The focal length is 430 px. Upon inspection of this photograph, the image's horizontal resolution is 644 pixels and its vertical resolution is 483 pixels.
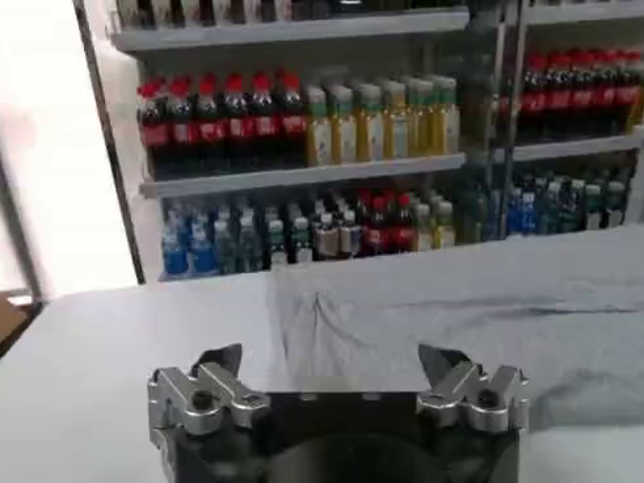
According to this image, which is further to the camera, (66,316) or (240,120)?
(240,120)

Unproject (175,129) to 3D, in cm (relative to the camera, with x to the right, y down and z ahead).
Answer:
(-37.5, -28.5, 108.9)

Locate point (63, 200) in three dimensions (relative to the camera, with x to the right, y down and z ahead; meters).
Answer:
(-1.034, -0.165, 1.684)

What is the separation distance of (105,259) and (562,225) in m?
1.73

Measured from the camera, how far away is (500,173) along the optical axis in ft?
3.79

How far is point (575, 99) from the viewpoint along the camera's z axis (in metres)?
1.25

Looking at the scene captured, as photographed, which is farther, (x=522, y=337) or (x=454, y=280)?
(x=454, y=280)

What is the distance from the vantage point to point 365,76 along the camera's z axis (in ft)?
4.83

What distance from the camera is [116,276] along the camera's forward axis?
1838mm

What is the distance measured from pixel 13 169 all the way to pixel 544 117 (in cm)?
186.5

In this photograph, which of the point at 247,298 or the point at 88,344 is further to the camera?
the point at 247,298

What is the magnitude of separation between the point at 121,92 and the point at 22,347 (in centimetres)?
84.4

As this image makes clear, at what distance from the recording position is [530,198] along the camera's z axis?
1.33 m

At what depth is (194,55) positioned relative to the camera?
1326 millimetres

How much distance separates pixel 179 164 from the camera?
113.7 cm

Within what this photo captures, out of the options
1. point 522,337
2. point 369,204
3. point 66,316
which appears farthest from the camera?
point 369,204

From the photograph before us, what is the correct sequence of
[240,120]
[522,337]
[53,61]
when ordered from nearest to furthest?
[522,337]
[240,120]
[53,61]

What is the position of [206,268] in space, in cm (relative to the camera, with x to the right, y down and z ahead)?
(-32.6, 7.6, 120.6)

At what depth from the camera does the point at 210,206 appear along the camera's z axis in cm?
135.2

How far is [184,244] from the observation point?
47.38 inches

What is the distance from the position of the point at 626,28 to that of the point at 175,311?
1.87 m

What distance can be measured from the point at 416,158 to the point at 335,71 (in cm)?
46.1

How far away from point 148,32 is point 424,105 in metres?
0.72
